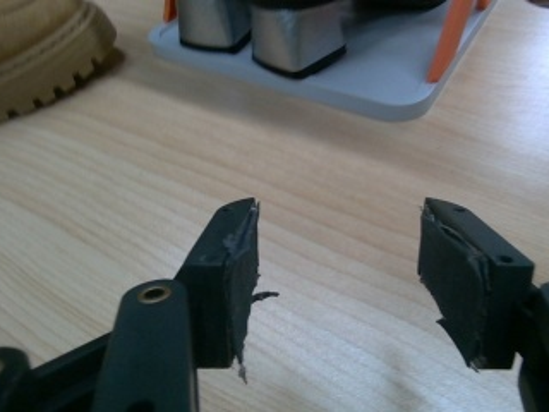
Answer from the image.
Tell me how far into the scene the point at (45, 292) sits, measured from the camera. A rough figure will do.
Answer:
Looking through the camera, the point at (45, 292) is about 18 centimeters away.
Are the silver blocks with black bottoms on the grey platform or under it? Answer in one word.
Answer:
On
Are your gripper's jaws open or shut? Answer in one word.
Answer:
Open
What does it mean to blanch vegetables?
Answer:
Boil briefly, then cool in ice water
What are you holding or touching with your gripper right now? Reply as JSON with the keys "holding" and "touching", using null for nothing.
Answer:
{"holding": null, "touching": null}
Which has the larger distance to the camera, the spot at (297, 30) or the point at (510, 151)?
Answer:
As for the spot at (297, 30) and the point at (510, 151), the farther away is the spot at (297, 30).
